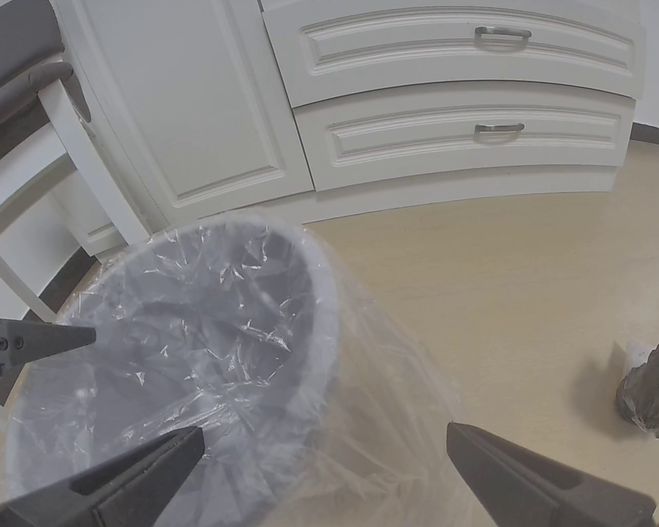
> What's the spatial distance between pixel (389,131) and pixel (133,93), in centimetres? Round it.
approx 53 centimetres
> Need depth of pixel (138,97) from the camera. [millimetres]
433 millimetres from the camera.
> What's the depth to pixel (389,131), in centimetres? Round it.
50 centimetres.
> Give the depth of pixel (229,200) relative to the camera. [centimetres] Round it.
Somewhere near 60 centimetres.
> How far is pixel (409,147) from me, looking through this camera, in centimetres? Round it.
About 52 centimetres from the camera.
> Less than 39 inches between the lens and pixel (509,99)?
Yes.
